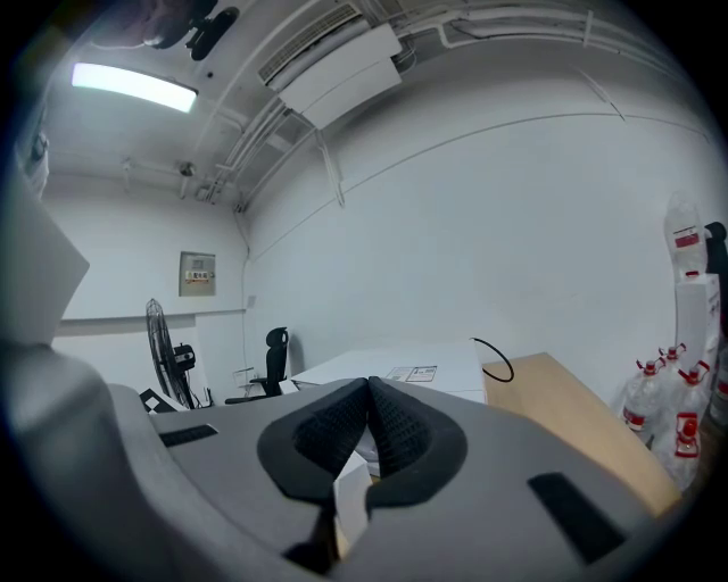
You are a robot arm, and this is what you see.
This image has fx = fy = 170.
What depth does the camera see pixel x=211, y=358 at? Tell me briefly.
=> Pixel x=211, y=358 appears at a camera distance of 173 cm.
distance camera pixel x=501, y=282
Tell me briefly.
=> In this image, the depth of pixel x=501, y=282 is roughly 84 cm.
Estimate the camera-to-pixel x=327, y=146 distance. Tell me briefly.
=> The estimated depth of pixel x=327, y=146 from the camera is 155 cm.
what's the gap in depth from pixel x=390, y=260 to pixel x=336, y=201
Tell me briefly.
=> Along the optical axis, pixel x=336, y=201 is offset behind pixel x=390, y=260 by 27 cm.
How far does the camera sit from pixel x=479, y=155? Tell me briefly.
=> In camera coordinates, pixel x=479, y=155 has a depth of 86 cm.
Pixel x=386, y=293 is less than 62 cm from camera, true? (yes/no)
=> no
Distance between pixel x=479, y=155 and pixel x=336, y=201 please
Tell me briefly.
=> As the crow flies, pixel x=479, y=155 to pixel x=336, y=201 is 121 cm.
